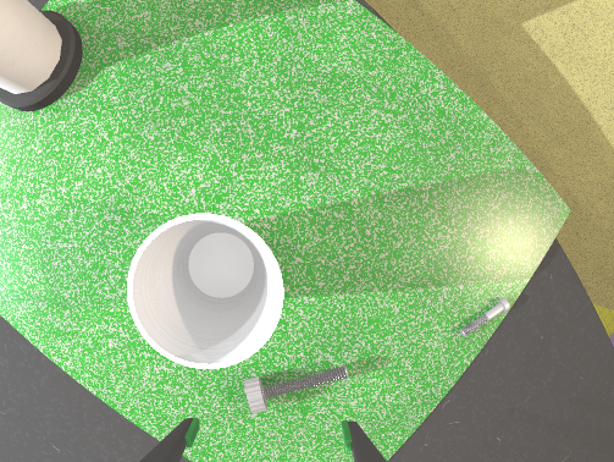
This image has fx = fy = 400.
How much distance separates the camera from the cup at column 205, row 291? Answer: 0.304m from the camera.
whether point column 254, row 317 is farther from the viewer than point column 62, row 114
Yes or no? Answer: no
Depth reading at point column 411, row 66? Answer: Around 0.321m.
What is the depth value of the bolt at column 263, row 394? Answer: About 0.298m from the camera.
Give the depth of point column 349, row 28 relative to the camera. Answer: I'd say 0.313m.
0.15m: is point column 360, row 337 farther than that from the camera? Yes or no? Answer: yes
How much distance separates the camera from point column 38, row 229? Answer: I'd estimate 0.287m.
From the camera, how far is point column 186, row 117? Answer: 0.300m, roughly.
